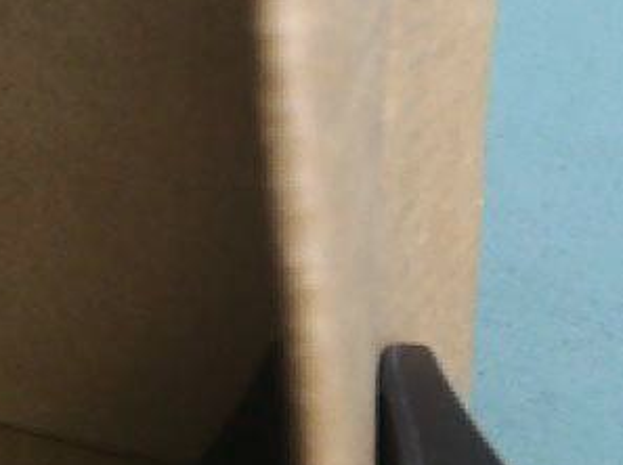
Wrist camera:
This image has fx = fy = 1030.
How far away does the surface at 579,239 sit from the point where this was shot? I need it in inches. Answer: 14.5 in or so.
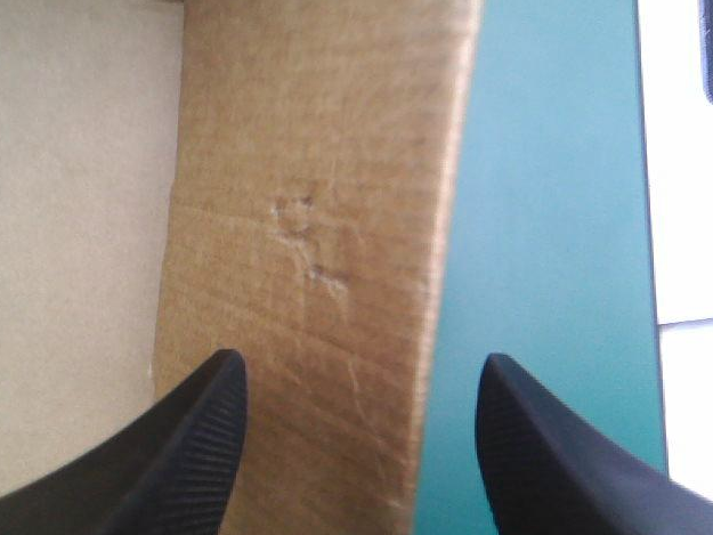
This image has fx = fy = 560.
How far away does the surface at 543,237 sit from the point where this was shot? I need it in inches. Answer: 8.1 in or so.
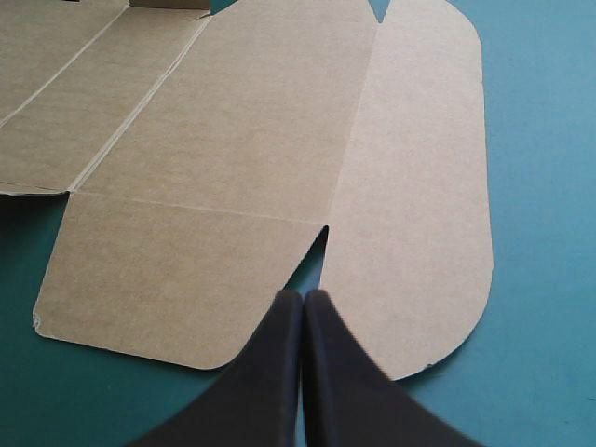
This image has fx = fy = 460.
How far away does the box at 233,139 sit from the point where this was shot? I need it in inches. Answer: 14.1 in or so.
